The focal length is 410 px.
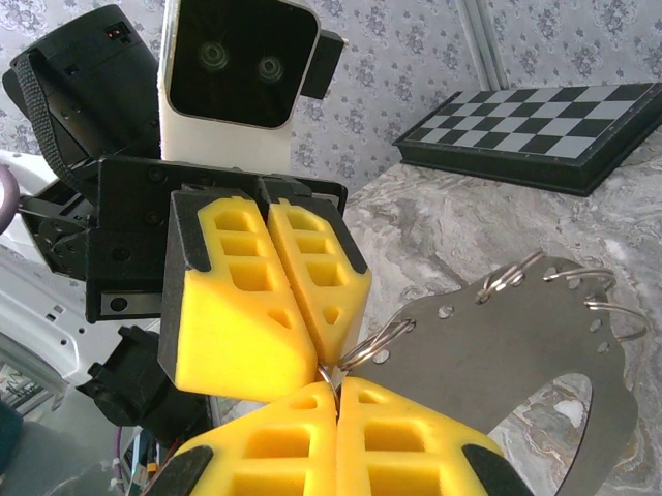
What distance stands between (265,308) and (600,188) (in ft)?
1.645

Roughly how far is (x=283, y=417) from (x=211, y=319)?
0.111 ft

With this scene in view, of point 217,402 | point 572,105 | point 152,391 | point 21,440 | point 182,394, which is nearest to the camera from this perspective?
point 152,391

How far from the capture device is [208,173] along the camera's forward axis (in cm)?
14.0

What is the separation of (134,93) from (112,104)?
12 mm

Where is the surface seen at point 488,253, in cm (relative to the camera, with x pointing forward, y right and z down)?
(47.6, 18.5, 0.6)

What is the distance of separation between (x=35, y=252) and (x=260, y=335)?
0.786ft

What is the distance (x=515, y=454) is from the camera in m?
0.305

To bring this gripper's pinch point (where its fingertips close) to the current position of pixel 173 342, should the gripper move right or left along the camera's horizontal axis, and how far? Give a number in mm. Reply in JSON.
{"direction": "left", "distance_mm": 44}

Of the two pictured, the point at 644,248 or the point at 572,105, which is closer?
the point at 644,248

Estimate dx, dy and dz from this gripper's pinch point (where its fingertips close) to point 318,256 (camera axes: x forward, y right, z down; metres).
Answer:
(0.027, -0.005, -0.033)

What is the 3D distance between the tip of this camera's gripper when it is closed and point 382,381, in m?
0.017

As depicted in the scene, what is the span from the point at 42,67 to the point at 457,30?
781mm

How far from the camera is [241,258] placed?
0.108 metres

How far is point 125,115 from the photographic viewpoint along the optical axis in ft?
0.617

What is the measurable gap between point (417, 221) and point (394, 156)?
271 mm

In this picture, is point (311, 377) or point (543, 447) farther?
point (543, 447)

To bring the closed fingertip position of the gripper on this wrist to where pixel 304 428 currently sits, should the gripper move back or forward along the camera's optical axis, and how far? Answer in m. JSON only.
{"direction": "back", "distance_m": 0.022}

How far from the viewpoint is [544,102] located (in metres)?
0.590

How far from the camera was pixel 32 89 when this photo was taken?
0.174 m

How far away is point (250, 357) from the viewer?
0.095 meters

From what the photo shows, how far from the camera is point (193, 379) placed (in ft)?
0.336

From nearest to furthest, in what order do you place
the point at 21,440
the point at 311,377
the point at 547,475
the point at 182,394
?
the point at 311,377 < the point at 547,475 < the point at 182,394 < the point at 21,440

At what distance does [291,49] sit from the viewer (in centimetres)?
12.9

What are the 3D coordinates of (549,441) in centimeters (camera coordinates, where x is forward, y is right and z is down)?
(29.9, 16.3, 14.5)

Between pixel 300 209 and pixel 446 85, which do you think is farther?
pixel 446 85

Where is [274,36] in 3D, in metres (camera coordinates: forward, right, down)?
(0.125, -0.018, -0.066)
